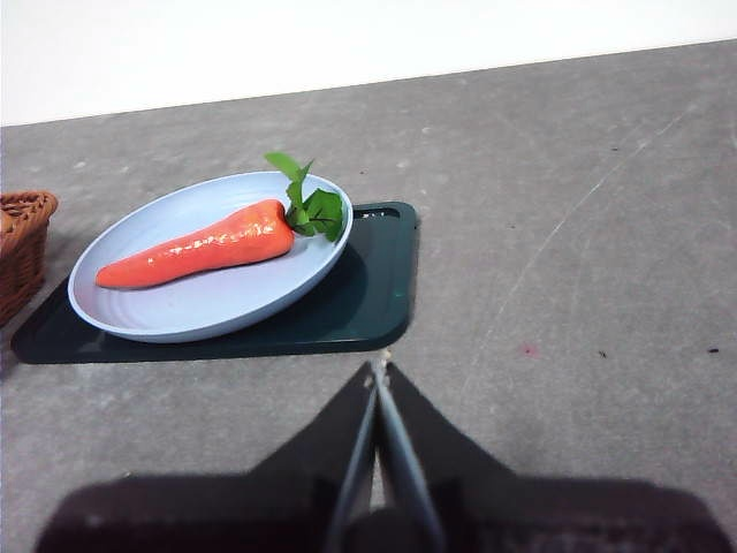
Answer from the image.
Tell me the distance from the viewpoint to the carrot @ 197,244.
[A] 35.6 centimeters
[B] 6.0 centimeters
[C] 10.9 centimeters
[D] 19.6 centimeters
A
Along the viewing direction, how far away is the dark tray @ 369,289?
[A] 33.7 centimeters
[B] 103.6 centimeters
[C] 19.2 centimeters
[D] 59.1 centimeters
A
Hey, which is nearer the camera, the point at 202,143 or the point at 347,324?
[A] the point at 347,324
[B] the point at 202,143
A
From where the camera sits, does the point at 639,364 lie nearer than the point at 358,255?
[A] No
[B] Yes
B
